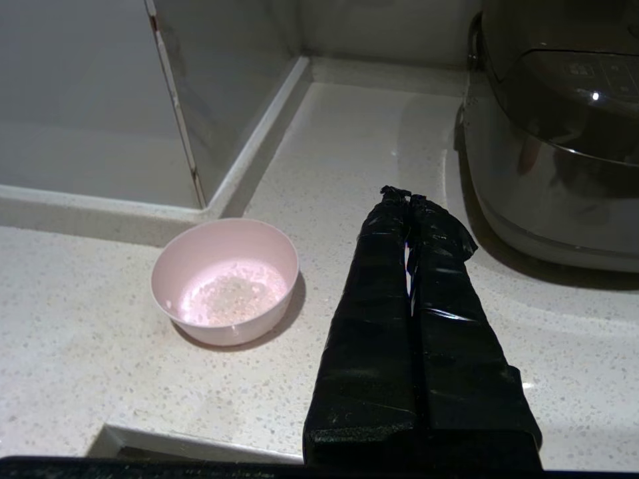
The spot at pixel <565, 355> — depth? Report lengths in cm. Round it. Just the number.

36

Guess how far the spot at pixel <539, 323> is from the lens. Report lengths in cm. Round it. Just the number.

38

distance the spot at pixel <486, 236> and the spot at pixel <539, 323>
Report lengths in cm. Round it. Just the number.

11

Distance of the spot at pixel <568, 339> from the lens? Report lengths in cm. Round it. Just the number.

37

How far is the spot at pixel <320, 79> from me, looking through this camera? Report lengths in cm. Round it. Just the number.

74

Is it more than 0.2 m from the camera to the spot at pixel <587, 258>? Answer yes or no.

Yes.

